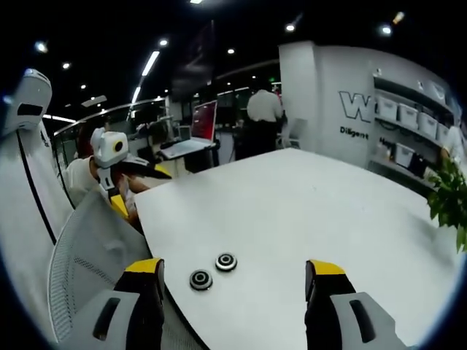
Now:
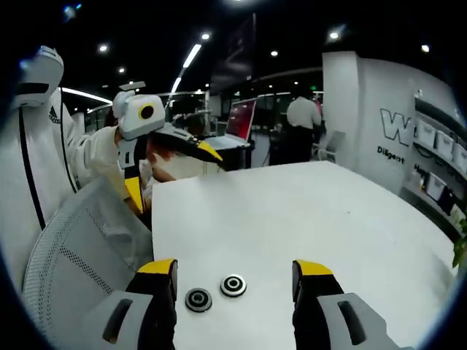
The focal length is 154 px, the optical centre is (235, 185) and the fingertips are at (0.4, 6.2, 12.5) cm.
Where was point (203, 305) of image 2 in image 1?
[205, 283]
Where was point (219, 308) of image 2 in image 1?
[217, 285]
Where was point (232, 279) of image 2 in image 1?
[224, 256]
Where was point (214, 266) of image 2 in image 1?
[206, 250]
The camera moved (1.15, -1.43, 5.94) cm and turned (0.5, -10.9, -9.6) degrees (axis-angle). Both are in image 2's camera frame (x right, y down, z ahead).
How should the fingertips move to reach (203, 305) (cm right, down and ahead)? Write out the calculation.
In image 1: (205, 283)
Lens distortion: too large to triangulate
Depth ≈ 17.5 cm
Right of the camera ≈ -4.7 cm
Down from the camera ≈ 17.9 cm
From the fingertips = (right, down, depth) − fingertips = (-4.7, 17.9, 17.5) − (0.4, 6.2, 12.5) = (-5.1, 11.7, 5.0) cm
Between the fingers? no
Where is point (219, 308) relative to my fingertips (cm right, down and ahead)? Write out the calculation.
In image 1: (217, 285)
Lens distortion: too large to triangulate
Depth ≈ 18.5 cm
Right of the camera ≈ -2.6 cm
Down from the camera ≈ 19.5 cm
From the fingertips = (right, down, depth) − fingertips = (-2.6, 19.5, 18.5) − (0.4, 6.2, 12.5) = (-3.0, 13.3, 6.0) cm
Between the fingers? no
